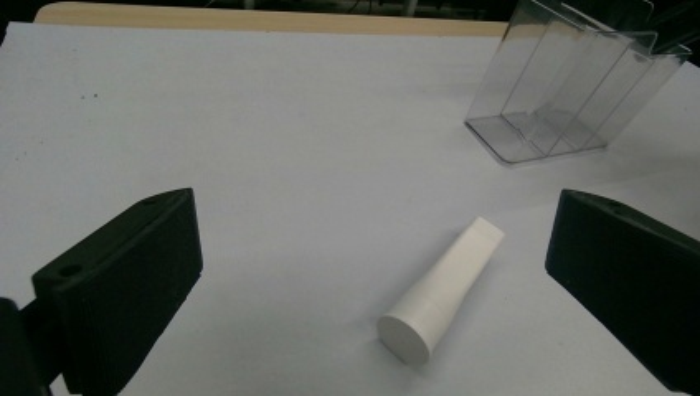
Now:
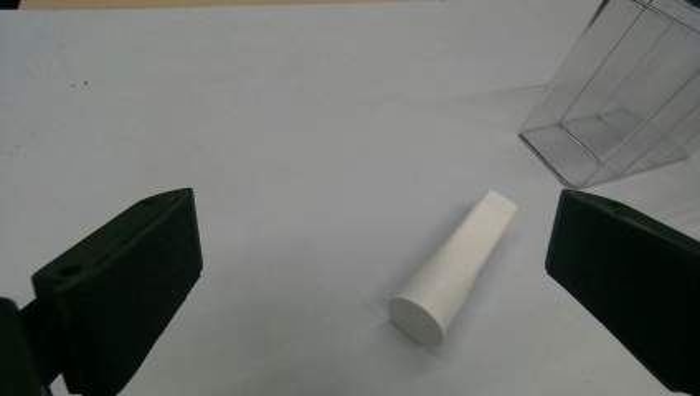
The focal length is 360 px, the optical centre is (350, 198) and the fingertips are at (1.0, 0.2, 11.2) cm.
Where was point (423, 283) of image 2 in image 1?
[411, 303]
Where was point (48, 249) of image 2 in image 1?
[48, 253]
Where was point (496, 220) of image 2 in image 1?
[483, 246]
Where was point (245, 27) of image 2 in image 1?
[250, 50]
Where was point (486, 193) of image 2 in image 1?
[474, 220]
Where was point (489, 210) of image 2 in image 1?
[477, 236]
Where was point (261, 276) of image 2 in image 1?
[255, 290]
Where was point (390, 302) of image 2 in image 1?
[379, 320]
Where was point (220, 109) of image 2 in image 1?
[222, 126]
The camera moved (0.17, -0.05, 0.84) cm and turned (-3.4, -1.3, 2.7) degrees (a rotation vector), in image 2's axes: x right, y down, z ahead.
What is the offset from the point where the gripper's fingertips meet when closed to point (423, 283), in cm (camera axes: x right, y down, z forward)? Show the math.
In image 1: (411, 303)
Lens distortion: small
With the camera's turn undone = (411, 303) rotated by (3.4, 1.3, -2.7) degrees = (423, 277)
Shift in y = 277 - 283 = -6 px, too small to triangulate
Depth ≈ 15.1 cm
Right of the camera = (x - centre x) × depth / focal length = (423 - 350) × 15.1 / 360 = 3.1 cm
Down from the camera = (y - centre y) × depth / focal length = (283 - 198) × 15.1 / 360 = 3.6 cm
From the fingertips = (right, down, depth) - fingertips = (3.1, 3.6, 15.1) - (1.0, 0.2, 11.2) = (2.1, 3.4, 3.9) cm
Would closing now pinch that exact spot? no
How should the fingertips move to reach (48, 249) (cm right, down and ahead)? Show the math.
In image 1: (48, 253)
Lens distortion: small
With the camera's turn undone = (48, 253) rotated by (3.4, 1.3, -2.7) degrees = (66, 244)
Shift in x = 66 - 48 = 18 px
Pixels from centre = 66 - 350 = -284 px
Depth = (focal length × move right - pixels from centre × move ahead) / shift = (360 × 0.17 - (-284) × 0.84) / 18 = (61.2 - (-238.56)) / 18 = 299.76 / 18 = 16.7 cm
Right of the camera ≈ -14.2 cm
Down from the camera ≈ 2.4 cm
From the fingertips = (right, down, depth) - fingertips = (-14.2, 2.4, 16.7) - (1.0, 0.2, 11.2) = (-15.2, 2.2, 5.5) cm
Would closing now pinch that exact spot? no
